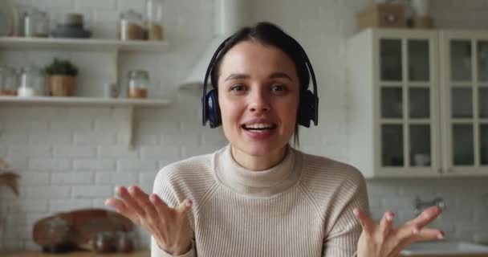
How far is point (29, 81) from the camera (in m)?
3.67
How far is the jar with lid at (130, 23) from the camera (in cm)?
379.9
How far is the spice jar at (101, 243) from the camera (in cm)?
358.6
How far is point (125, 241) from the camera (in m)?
3.65
